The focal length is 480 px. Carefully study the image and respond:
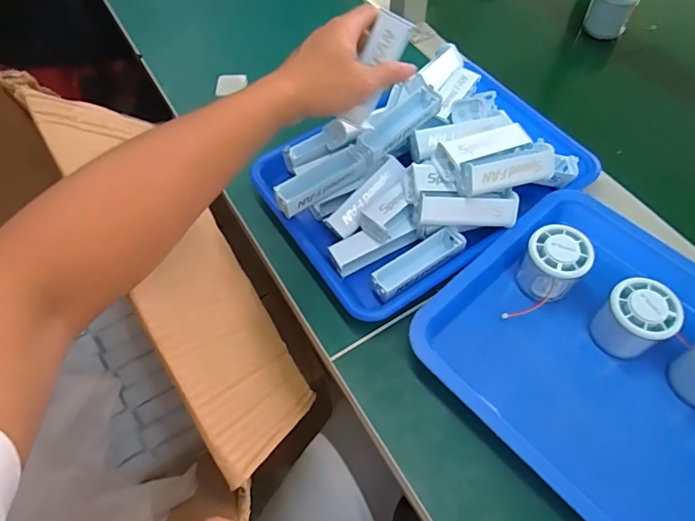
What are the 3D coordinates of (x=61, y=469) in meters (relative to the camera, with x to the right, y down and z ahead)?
(-0.337, 0.247, 0.569)

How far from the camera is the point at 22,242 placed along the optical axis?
25.9cm

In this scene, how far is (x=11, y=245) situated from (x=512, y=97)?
0.550m

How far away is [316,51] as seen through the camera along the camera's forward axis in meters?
0.380

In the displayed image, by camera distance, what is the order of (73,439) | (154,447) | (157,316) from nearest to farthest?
(157,316)
(73,439)
(154,447)

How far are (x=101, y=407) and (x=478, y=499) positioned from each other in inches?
18.17

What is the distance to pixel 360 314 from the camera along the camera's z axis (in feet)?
1.525

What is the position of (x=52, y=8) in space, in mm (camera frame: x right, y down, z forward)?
(-681, -582, 1114)

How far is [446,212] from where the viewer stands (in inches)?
18.90

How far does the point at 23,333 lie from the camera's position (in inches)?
9.71

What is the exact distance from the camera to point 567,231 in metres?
0.455

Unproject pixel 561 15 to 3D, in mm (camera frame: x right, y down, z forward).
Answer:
(448, -515, 1012)

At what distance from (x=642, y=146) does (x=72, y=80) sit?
1.357 m

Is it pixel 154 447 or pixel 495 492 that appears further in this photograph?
pixel 154 447

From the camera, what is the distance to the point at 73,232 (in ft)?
0.894

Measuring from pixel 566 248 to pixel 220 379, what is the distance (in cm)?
32.5

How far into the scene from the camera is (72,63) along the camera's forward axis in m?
1.202

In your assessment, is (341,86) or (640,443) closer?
(341,86)

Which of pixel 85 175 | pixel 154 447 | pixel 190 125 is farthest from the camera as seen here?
pixel 154 447

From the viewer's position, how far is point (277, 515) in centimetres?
55.2

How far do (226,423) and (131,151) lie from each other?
8.00 inches

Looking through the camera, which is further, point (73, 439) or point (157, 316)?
point (73, 439)

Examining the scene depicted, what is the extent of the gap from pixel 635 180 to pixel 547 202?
25.44 inches
